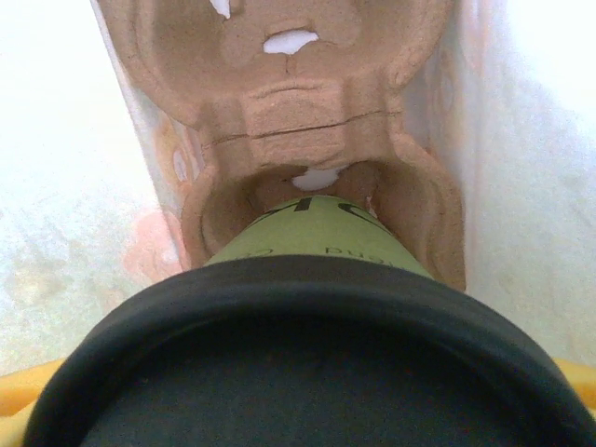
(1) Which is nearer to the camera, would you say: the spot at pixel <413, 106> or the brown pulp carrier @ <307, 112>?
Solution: brown pulp carrier @ <307, 112>
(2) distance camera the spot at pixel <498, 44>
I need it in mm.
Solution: 147
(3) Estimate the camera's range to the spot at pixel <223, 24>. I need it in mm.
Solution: 150
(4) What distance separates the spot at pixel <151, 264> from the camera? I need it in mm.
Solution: 200
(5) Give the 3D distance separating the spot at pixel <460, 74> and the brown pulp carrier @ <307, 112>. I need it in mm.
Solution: 72
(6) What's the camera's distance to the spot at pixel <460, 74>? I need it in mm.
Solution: 152
